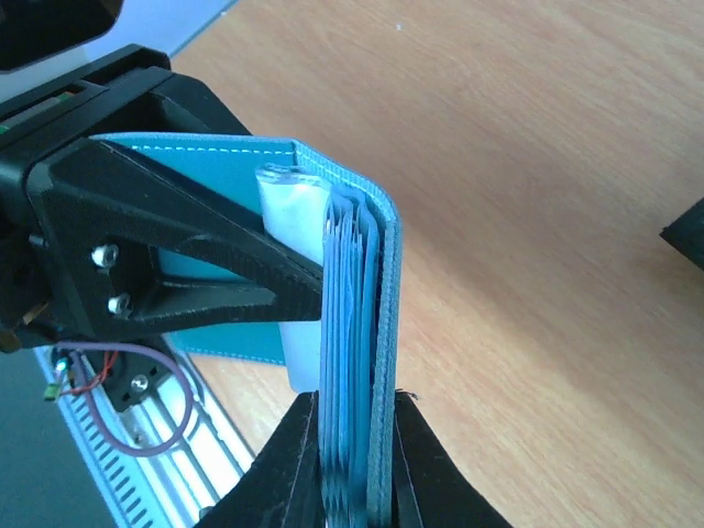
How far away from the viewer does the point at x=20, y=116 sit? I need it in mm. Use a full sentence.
The camera sees the point at x=20, y=116 at a depth of 117 millimetres.
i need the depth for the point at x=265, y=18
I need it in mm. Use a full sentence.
Relative to the camera, the point at x=265, y=18 sits at a depth of 526 millimetres.
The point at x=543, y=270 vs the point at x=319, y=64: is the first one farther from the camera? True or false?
false
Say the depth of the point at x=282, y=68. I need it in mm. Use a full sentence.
The distance between the lens and the point at x=282, y=68 is 494 millimetres.
